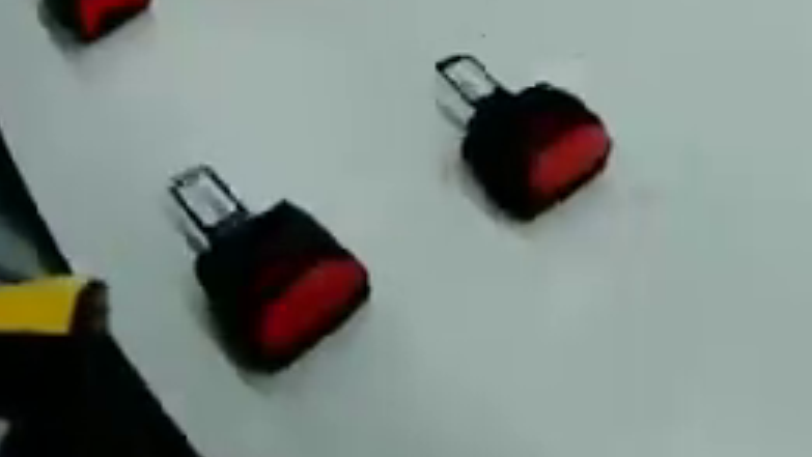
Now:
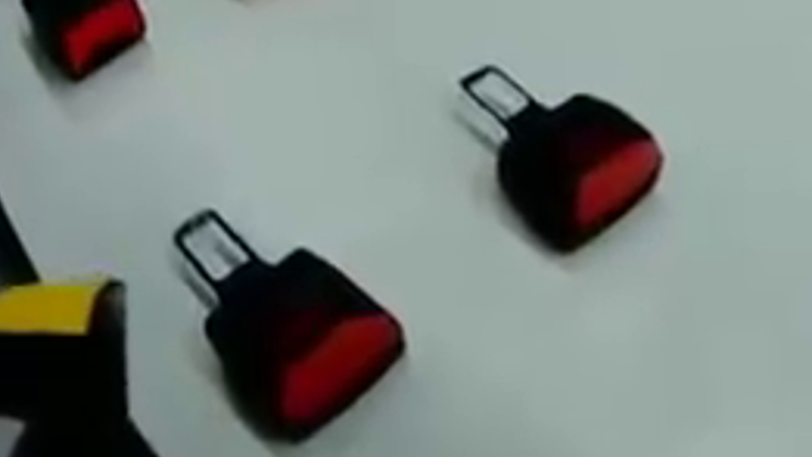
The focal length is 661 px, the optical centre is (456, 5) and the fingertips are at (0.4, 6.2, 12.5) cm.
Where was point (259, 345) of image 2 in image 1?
[243, 287]
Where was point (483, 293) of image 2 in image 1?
[448, 257]
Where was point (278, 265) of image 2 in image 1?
[262, 215]
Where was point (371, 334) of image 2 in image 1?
[342, 277]
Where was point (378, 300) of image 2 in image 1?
[348, 248]
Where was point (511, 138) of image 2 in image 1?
[477, 117]
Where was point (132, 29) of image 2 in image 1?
[138, 0]
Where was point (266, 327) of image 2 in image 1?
[249, 270]
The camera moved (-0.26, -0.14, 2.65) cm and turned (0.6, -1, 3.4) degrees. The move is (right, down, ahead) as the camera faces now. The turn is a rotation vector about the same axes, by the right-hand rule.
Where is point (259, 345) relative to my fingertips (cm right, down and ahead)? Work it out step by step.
Match in image 1: (243, 287)
Lens distortion: too large to triangulate
Estimated depth ~ 16.9 cm
Right of the camera ~ -5.8 cm
Down from the camera ~ 10.0 cm
From the fingertips = (right, down, depth) - fingertips = (-5.8, 10.0, 16.9) - (0.4, 6.2, 12.5) = (-6.2, 3.8, 4.4) cm
Between the fingers? no
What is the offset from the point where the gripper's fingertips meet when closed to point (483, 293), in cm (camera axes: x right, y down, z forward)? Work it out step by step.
Match in image 1: (448, 257)
Lens distortion: too large to triangulate
Estimated depth ~ 21.2 cm
Right of the camera ~ 0.9 cm
Down from the camera ~ 9.9 cm
From the fingertips = (right, down, depth) - fingertips = (0.9, 9.9, 21.2) - (0.4, 6.2, 12.5) = (0.5, 3.7, 8.7) cm
Between the fingers? no
